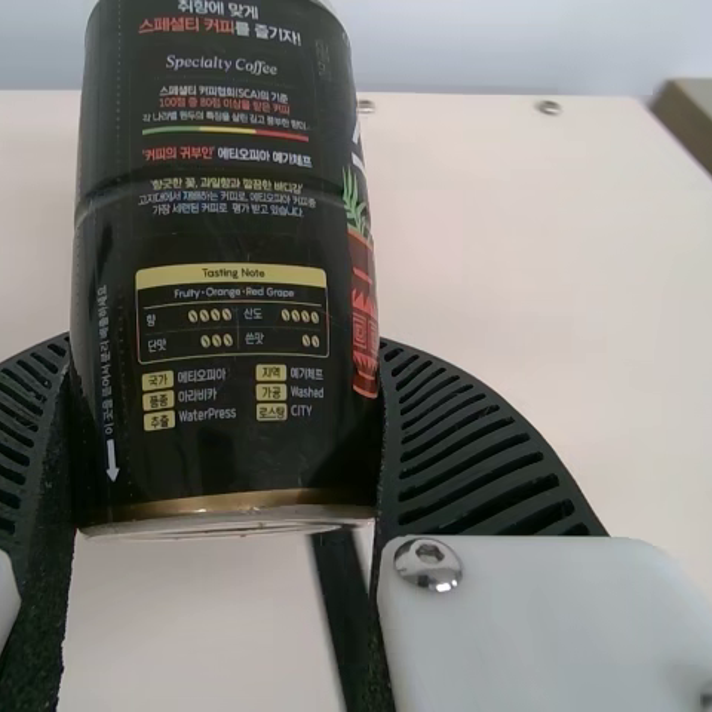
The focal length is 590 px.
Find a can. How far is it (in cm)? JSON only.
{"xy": [224, 307], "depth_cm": 9.4}
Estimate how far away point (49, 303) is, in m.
0.27
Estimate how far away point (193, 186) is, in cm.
9.7
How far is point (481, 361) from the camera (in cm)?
27.7
